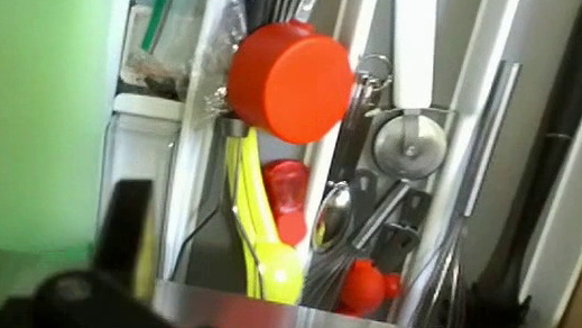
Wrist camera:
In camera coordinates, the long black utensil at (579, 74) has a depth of 66.6 cm.
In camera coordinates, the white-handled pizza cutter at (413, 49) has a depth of 66.3 cm.
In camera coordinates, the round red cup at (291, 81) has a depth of 60.4 cm.
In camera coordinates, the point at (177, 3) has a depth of 63.5 cm.
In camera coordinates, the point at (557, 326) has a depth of 73.0 cm.
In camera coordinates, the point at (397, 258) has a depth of 74.3 cm.
